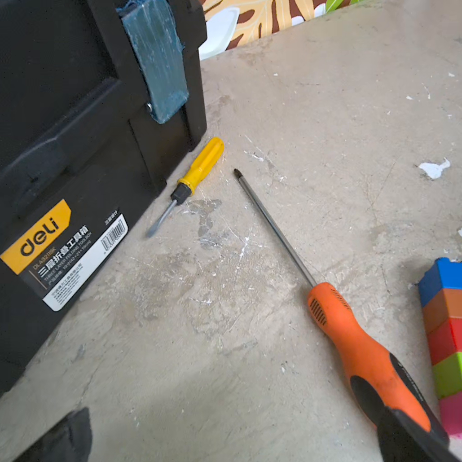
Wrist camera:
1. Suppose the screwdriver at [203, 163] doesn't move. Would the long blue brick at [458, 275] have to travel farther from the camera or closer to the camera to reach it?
Farther.
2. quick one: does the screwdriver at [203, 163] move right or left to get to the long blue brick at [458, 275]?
Right.
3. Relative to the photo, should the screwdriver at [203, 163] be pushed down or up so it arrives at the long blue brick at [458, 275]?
Down.
